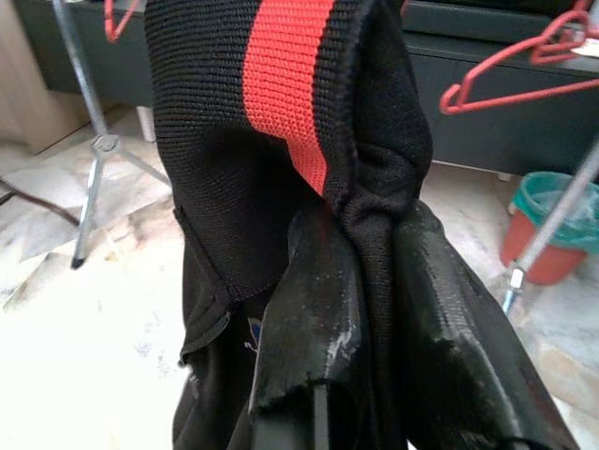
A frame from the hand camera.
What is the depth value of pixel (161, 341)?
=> 89.1 cm.
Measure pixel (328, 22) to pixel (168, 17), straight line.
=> 4.1 cm.
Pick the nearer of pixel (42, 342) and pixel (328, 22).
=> Pixel (328, 22).
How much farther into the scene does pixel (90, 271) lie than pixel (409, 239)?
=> 96.8 cm.
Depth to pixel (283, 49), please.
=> 6.8 cm.
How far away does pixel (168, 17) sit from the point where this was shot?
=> 8.3 cm.
